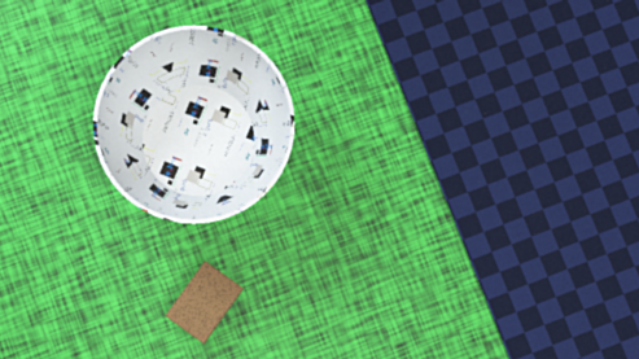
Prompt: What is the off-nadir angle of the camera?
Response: 10 degrees

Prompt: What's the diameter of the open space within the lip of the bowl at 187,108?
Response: 146 millimeters

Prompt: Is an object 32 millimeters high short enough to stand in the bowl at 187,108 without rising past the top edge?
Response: Yep

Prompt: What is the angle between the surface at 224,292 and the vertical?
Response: 90 degrees

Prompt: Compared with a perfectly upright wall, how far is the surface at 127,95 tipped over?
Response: 25 degrees

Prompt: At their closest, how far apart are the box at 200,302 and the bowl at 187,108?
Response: 41 millimeters

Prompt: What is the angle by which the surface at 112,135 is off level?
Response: 68 degrees

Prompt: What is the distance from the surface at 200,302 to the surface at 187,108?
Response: 160 millimeters

